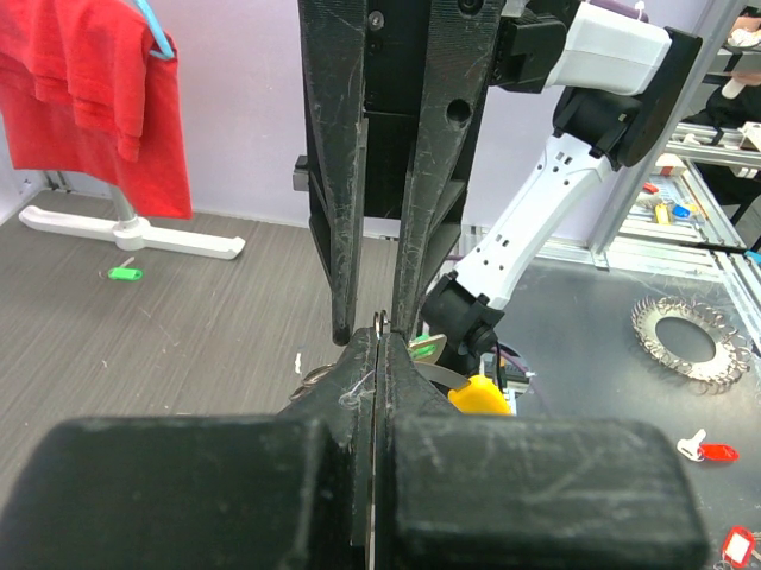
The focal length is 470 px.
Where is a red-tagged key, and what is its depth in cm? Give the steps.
Pixel: (715, 451)
Opposite edges: (700, 453), (737, 453)
Span in the image = 737 - 700 = 37 px
Actual span ≈ 4.6 cm
Distance = focal length · actual span / span in the image = 470 · 4.6 / 37 = 58.4 cm
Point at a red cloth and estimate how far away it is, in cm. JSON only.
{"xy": [88, 103], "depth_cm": 49.8}
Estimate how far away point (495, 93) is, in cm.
68.2
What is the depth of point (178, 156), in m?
0.568
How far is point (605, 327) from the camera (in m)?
0.704
